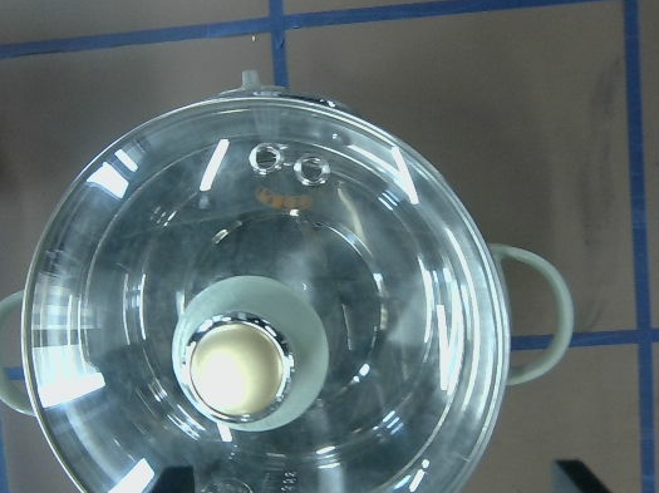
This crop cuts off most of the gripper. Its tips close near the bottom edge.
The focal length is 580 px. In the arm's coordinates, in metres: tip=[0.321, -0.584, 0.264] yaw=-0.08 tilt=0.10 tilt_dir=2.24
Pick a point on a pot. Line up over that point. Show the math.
Pot: pixel (264, 299)
Going straight down, the gripper lands at: (367, 349)
Error right in the picture ≈ -0.043 m
Error up in the picture ≈ 0.042 m
Picture right, in the arm's axes = (cos(yaw), sin(yaw)) = (cos(-0.08), sin(-0.08)) = (0.997, -0.080)
Picture up, in the arm's axes = (-sin(yaw), cos(yaw)) = (0.080, 0.997)
Move = error right · picture right + error up · picture up = -0.043 · (0.997, -0.080) + 0.042 · (0.080, 0.997) = (-0.040, 0.045) m
New position = tip + move = (0.321, -0.584) + (-0.040, 0.045) = (0.281, -0.539) m
Distance to move = √((-0.040)² + 0.045²) = 0.060 m
Lined up before moving (within 0.02 m)? 0.060 ≥ 0.02, so no
